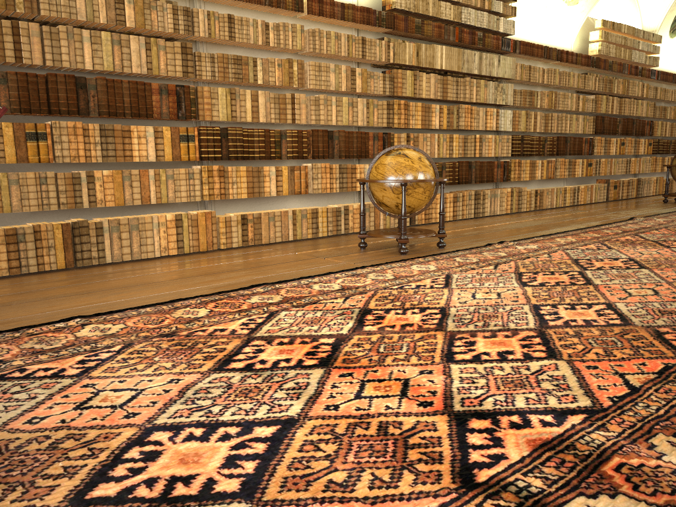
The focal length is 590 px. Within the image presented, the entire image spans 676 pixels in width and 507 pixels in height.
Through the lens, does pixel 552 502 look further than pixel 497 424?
No

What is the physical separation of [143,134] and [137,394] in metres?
5.42

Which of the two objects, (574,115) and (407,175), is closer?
(407,175)

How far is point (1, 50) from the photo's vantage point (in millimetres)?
6571

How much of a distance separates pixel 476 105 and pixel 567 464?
1206cm

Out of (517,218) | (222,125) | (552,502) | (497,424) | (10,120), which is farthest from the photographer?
(517,218)

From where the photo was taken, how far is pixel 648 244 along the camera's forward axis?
8153mm

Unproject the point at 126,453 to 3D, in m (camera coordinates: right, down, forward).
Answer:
(-0.91, 0.81, 2.52)

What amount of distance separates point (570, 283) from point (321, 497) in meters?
4.33

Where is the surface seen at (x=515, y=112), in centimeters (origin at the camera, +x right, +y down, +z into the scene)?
(404, -348, 1333)

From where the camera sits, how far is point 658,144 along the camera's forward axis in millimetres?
18677

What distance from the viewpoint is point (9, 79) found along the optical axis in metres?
6.66

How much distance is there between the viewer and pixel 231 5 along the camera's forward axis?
8707 mm

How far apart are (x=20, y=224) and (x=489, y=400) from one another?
6.73 m

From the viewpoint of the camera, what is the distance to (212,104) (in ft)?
27.4

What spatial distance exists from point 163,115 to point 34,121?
5.20 ft

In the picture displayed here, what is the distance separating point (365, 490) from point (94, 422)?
1.42 metres

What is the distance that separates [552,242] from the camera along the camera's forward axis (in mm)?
8454

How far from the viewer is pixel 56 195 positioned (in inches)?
282

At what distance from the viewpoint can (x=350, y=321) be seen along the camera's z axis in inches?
177

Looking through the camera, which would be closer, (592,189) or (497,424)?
(497,424)

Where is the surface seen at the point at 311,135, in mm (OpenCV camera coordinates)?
(-429, -2142, 9630)

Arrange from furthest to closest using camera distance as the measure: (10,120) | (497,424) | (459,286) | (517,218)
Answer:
(517,218) → (10,120) → (459,286) → (497,424)
